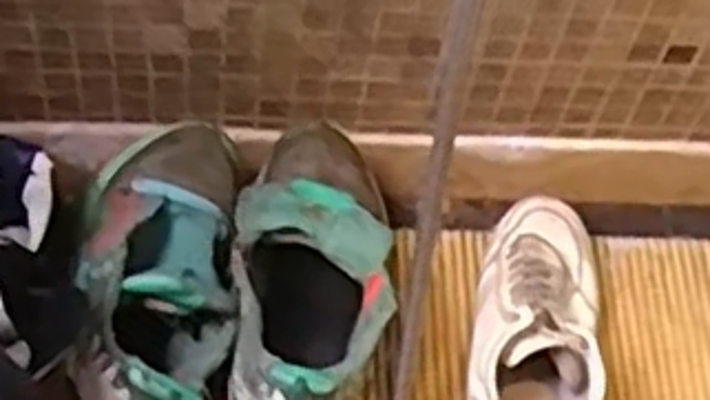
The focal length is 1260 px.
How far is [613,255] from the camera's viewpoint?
1027 millimetres

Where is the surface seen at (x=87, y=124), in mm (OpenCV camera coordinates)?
(-231, -65, 1078)

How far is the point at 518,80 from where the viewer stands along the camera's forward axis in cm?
102.6

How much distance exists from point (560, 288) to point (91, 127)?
1.379ft

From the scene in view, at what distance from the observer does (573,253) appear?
0.974 metres

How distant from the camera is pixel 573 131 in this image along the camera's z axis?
3.582 feet

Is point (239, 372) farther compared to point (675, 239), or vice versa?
point (675, 239)

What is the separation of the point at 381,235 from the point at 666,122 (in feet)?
1.016

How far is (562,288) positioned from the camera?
95.8 cm

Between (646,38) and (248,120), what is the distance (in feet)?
1.085

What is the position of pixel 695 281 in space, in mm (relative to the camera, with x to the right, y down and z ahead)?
(270, 65, 1017)

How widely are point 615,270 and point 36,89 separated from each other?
49.3 cm

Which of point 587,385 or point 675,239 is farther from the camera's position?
point 675,239

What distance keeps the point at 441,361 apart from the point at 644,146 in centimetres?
29.0

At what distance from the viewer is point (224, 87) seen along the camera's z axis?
3.409 feet

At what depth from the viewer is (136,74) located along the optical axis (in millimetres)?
1016

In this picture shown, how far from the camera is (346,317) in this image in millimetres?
925

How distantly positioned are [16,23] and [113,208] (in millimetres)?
172

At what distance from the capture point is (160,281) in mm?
821

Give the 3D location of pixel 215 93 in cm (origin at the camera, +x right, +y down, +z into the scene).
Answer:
(-11.6, -8.8, 104.5)
